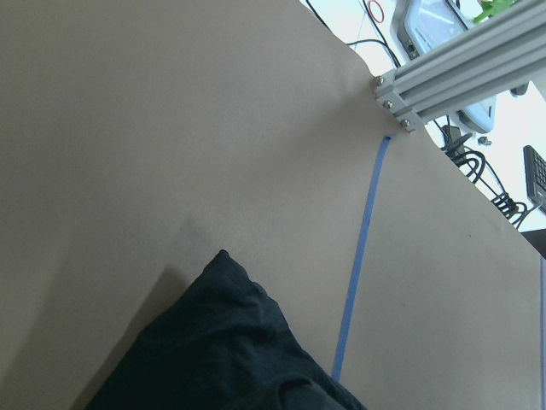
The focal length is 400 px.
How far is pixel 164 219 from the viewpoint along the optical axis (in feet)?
0.82

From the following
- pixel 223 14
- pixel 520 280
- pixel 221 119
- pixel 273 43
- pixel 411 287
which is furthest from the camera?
pixel 520 280

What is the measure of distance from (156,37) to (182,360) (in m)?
0.21

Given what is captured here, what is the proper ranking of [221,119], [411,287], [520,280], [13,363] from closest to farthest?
1. [13,363]
2. [221,119]
3. [411,287]
4. [520,280]

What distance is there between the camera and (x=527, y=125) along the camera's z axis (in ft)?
3.40

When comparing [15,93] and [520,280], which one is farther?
[520,280]

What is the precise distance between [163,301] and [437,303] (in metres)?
0.31

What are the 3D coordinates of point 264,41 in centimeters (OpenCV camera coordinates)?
(-0.8, -14.3, 34.3)

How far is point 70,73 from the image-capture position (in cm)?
23.6

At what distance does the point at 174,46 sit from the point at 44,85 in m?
0.10

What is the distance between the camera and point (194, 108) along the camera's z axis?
284 millimetres

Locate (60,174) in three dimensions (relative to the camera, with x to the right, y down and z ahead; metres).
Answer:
(-0.118, -0.018, 0.221)

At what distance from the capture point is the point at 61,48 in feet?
0.77

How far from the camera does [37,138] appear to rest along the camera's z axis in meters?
0.22

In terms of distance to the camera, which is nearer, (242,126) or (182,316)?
(182,316)

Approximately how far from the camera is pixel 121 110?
25.1cm

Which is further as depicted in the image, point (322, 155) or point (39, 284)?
point (322, 155)

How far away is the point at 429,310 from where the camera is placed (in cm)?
41.0

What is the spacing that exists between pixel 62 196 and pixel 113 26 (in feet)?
0.39

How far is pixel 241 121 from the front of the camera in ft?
1.01

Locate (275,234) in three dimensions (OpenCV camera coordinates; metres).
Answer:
(0.001, 0.021, 0.303)

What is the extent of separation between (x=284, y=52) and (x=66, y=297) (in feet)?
0.87

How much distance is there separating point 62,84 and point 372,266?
28.5 centimetres
